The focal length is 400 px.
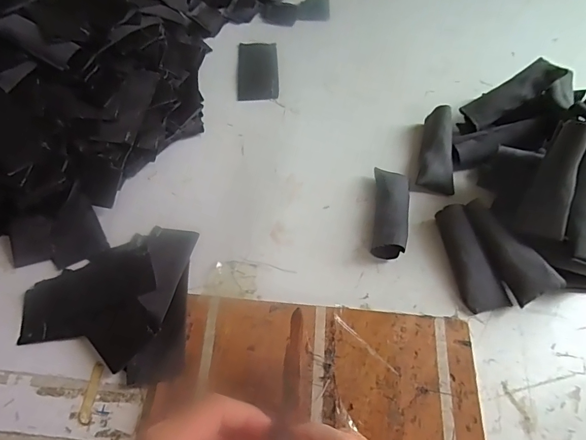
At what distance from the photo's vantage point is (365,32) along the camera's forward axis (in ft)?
2.002

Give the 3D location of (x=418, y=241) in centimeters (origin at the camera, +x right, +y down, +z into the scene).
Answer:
(13.3, 2.2, 42.8)

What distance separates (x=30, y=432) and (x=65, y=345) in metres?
0.073

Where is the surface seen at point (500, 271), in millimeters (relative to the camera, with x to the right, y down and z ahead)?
(199, 49, 392)

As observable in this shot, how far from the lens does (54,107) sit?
1.397 ft

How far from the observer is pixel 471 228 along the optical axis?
404 mm

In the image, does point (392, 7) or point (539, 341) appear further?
point (392, 7)

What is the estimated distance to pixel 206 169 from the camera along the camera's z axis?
0.472 meters

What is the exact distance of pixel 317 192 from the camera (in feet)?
1.497

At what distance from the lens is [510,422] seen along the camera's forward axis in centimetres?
34.4

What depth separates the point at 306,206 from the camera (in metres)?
0.446

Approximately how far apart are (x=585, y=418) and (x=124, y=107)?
55.2cm

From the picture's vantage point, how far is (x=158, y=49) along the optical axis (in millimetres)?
504

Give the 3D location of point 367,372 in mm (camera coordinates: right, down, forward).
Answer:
(64, 132, 348)

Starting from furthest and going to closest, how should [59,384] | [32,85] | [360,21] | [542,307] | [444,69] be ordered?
[360,21] > [444,69] > [32,85] > [542,307] > [59,384]

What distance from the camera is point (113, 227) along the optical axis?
1.404ft

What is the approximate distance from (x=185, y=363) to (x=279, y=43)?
0.468 meters

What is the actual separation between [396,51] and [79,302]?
1.741 ft

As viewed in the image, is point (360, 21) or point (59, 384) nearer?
point (59, 384)

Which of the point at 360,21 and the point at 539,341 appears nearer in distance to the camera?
the point at 539,341

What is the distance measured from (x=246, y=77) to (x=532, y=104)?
356 millimetres

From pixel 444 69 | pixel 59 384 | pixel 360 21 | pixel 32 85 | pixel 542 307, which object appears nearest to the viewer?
pixel 59 384

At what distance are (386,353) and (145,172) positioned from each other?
0.332 m
